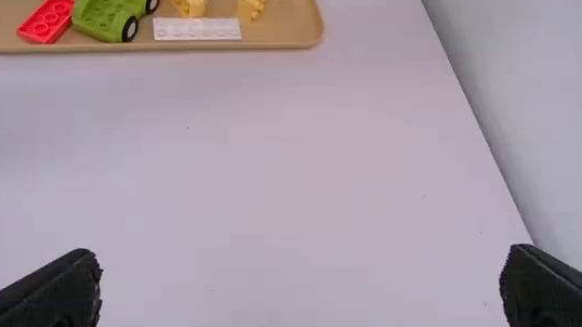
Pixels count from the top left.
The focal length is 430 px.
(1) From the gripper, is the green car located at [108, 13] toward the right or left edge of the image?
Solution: left
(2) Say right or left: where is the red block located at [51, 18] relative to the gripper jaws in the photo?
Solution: left
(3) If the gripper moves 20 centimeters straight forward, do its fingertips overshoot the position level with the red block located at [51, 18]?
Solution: No
